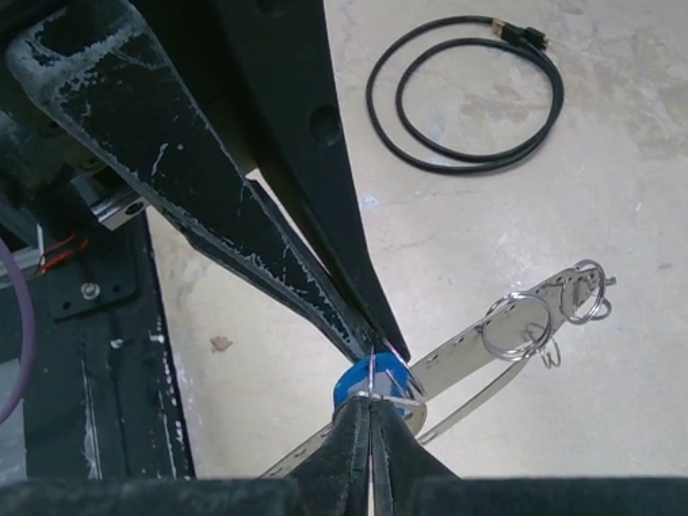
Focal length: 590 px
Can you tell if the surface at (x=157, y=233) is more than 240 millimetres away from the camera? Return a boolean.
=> true
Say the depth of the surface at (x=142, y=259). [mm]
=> ~486 millimetres
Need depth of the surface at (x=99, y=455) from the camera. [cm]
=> ~42 centimetres
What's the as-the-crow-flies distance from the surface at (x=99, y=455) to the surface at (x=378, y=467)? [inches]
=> ~15 inches
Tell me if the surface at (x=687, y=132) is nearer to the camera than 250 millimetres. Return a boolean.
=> false
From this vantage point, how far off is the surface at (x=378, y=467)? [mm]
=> ~90 millimetres
